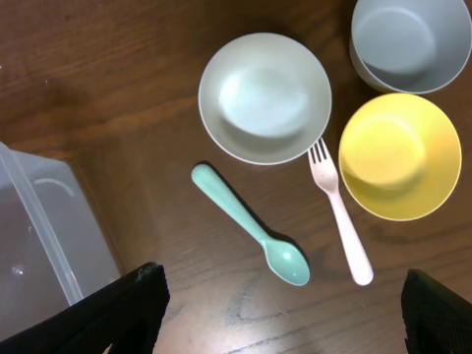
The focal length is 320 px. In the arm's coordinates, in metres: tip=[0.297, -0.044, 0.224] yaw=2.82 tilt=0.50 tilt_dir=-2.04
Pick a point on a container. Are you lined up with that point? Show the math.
Container: at (41, 264)
Spot straight below the gripper: (262, 224)
Error right in the picture: about -0.218 m
Error up in the picture: about -0.040 m
Picture right, in the arm's axes = (cos(yaw), sin(yaw)) = (cos(2.82), sin(2.82)) = (-0.949, 0.316)
Picture up, in the arm's axes = (-sin(yaw), cos(yaw)) = (-0.316, -0.949)
Move = error right * picture right + error up * picture up = -0.218 * (-0.949, 0.316) + (-0.040) * (-0.316, -0.949) = (0.220, -0.031) m
Target = tip + move = (0.297, -0.044) + (0.220, -0.031) = (0.517, -0.075) m
Distance to move = sqrt(0.220^2 + (-0.031)^2) = 0.222 m
Lined up (within 0.02 m)? 0.222 >= 0.02, so no
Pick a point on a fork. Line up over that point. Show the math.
Fork: at (321, 162)
Spot straight below the gripper: (262, 224)
Error right in the picture: about 0.059 m
Error up in the picture: about 0.063 m
Picture right, in the arm's axes = (cos(yaw), sin(yaw)) = (cos(2.82), sin(2.82)) = (-0.949, 0.316)
Picture up, in the arm's axes = (-sin(yaw), cos(yaw)) = (-0.316, -0.949)
Move = error right * picture right + error up * picture up = 0.059 * (-0.949, 0.316) + 0.063 * (-0.316, -0.949) = (-0.076, -0.041) m
Target = tip + move = (0.297, -0.044) + (-0.076, -0.041) = (0.221, -0.085) m
Distance to move = sqrt((-0.076)^2 + (-0.041)^2) = 0.086 m
Lined up before moving (within 0.02 m)? 0.086 >= 0.02, so no
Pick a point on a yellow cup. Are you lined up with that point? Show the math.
Yellow cup: at (399, 156)
Spot straight below the gripper: (262, 224)
Error right in the picture: about 0.144 m
Error up in the picture: about 0.070 m
Picture right, in the arm's axes = (cos(yaw), sin(yaw)) = (cos(2.82), sin(2.82)) = (-0.949, 0.316)
Picture up, in the arm's axes = (-sin(yaw), cos(yaw)) = (-0.316, -0.949)
Move = error right * picture right + error up * picture up = 0.144 * (-0.949, 0.316) + 0.070 * (-0.316, -0.949) = (-0.159, -0.021) m
Target = tip + move = (0.297, -0.044) + (-0.159, -0.021) = (0.138, -0.065) m
Distance to move = sqrt((-0.159)^2 + (-0.021)^2) = 0.160 m
Lined up (within 0.02 m)? 0.160 >= 0.02, so no
